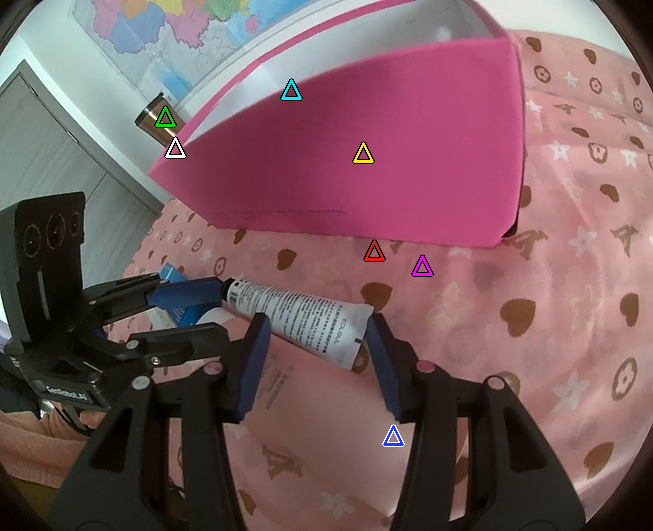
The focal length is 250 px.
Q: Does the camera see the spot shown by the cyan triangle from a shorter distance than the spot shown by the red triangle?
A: Yes
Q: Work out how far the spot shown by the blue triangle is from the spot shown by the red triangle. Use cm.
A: 10.4 cm
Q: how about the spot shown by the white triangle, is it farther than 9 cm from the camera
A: Yes
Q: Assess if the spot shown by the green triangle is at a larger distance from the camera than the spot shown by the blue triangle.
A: Yes
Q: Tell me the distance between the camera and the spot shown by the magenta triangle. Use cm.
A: 12.8 cm
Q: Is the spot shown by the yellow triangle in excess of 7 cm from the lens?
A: Yes
